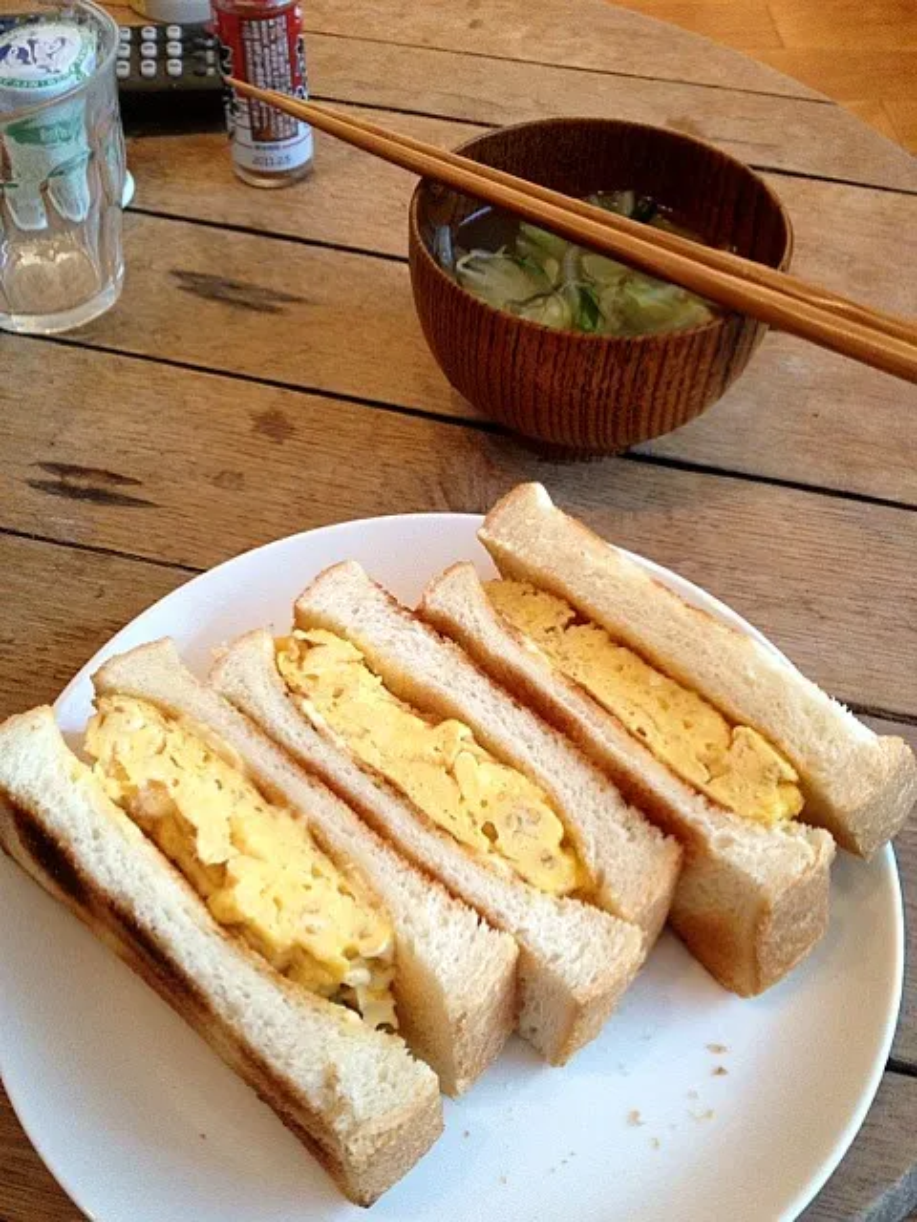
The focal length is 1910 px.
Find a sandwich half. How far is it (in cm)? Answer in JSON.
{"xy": [300, 865], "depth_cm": 40.9}
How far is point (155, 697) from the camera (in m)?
0.429
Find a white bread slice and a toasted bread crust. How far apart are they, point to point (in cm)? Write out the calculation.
White bread slice: pixel (415, 907), depth ≈ 40.1 cm
Toasted bread crust: pixel (726, 854), depth ≈ 40.6 cm
Offset across the image ≈ 6.7 cm
Depth offset = 40.6 - 40.1 = 0.5 cm
Total distance = √(offset across the image² + depth offset²) = √(6.7² + 0.5²) = 6.7 cm
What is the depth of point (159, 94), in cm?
61.4
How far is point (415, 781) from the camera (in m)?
0.426
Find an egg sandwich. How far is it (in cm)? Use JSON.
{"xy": [467, 793], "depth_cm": 42.4}
